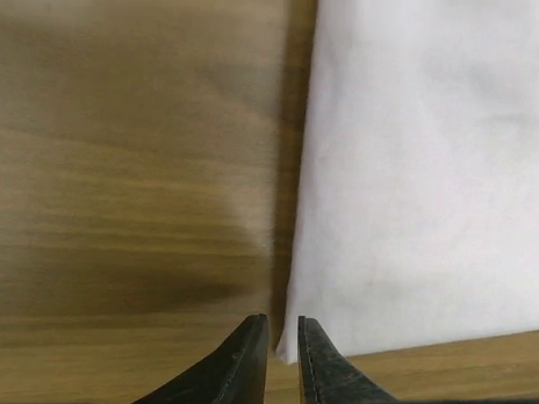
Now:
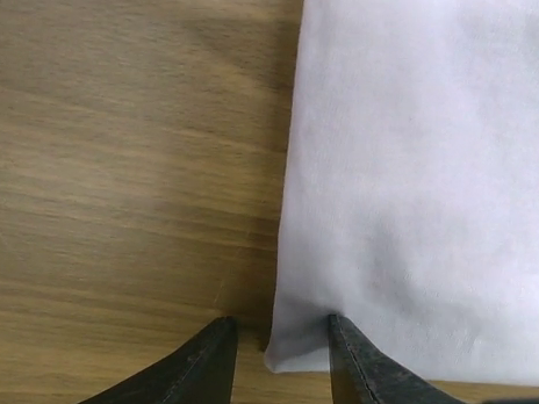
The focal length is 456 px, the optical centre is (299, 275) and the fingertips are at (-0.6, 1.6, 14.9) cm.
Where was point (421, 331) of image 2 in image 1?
[405, 308]
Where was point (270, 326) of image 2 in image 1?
[282, 324]
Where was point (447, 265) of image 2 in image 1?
[422, 251]
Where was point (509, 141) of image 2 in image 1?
[461, 152]
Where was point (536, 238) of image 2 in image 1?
[482, 222]
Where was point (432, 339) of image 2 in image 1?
[414, 313]
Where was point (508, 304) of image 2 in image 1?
[464, 276]
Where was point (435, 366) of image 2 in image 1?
[417, 334]
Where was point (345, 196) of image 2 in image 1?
[349, 208]
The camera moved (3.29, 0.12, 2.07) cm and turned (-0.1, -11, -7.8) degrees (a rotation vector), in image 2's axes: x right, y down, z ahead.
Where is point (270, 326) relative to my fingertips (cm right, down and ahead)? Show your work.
Match in image 1: (282, 324)
Lens distortion: small
Corrected for the turn = (282, 324) rotated by (0.1, 11, 7.8) degrees = (363, 327)
Shift in x = 363 − 270 = 93 px
Pixels from centre = 363 − 299 = 64 px
Depth = (focal length × move right − pixels from centre × move ahead) ÷ shift = (456 × 3.29 − 64 × 2.07) ÷ 93 = (1500.24 − 132.48) ÷ 93 = 1367.76 ÷ 93 = 14.7 cm
Right of the camera = (x − centre x) × depth ÷ focal length = (270 − 299) × 14.7 ÷ 456 = -0.9 cm
Down from the camera = (y − centre y) × depth ÷ focal length = (326 − 275) × 14.7 ÷ 456 = 1.6 cm
Offset = (right, down, depth) − fingertips = (-0.9, 1.6, 14.7) − (-0.6, 1.6, 14.9) = (-0.3, 0.0, -0.2) cm
Between the fingers? yes
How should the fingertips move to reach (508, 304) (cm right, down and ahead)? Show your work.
Match in image 1: (464, 276)
Lens distortion: small
Corrected for the turn = (464, 276) rotated by (0.1, 11, 7.8) degrees = (570, 306)
Shift in x = 570 − 508 = 62 px
Pixels from centre = 570 − 299 = 271 px
Depth = (focal length × move right − pixels from centre × move ahead) ÷ shift = (456 × 3.29 − 271 × 2.07) ÷ 62 = (1500.24 − 560.97) ÷ 62 = 939.27 ÷ 62 = 15.1 cm
Right of the camera = (x − centre x) × depth ÷ focal length = (508 − 299) × 15.1 ÷ 456 = 6.9 cm
Down from the camera = (y − centre y) × depth ÷ focal length = (304 − 275) × 15.1 ÷ 456 = 1.0 cm
Offset = (right, down, depth) − fingertips = (6.9, 1.0, 15.1) − (-0.6, 1.6, 14.9) = (7.5, -0.6, 0.2) cm
Between the fingers? no
